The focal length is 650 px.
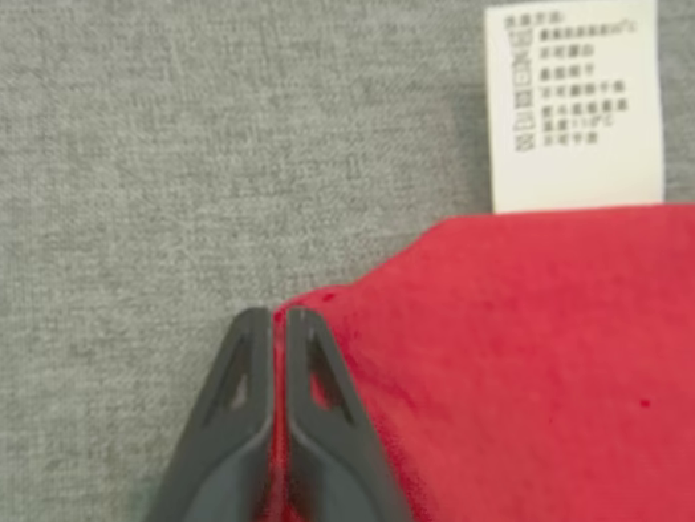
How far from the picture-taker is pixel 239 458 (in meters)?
0.07

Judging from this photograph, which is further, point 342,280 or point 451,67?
point 451,67

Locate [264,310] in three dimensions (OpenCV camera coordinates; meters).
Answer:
(-0.012, 0.007, 0.095)

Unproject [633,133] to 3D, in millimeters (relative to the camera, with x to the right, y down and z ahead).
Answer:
(45, -20, 111)

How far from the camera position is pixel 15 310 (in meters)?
0.09

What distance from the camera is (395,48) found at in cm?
12.5

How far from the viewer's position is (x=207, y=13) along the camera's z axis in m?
0.12

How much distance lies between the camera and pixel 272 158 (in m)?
0.11

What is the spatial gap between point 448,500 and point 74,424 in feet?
0.17

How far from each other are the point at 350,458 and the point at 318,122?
61 millimetres

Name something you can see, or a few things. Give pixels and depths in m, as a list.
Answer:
- white care label (572, 102): 0.109 m

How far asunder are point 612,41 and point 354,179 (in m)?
0.04

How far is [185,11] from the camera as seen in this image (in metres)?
0.12

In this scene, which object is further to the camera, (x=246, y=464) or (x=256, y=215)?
(x=256, y=215)

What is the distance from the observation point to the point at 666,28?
0.14m

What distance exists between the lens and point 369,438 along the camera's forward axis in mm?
79

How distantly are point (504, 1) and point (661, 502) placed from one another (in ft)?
0.31
